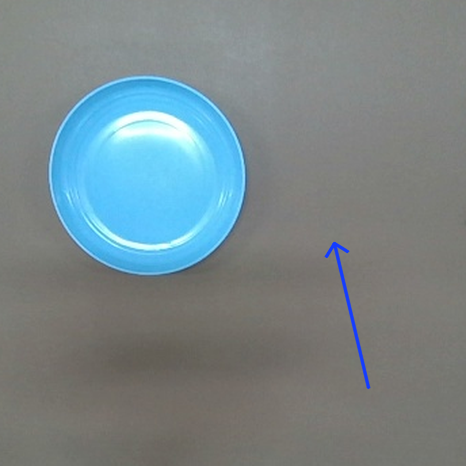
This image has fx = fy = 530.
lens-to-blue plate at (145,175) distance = 544 mm
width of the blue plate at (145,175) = 198 mm
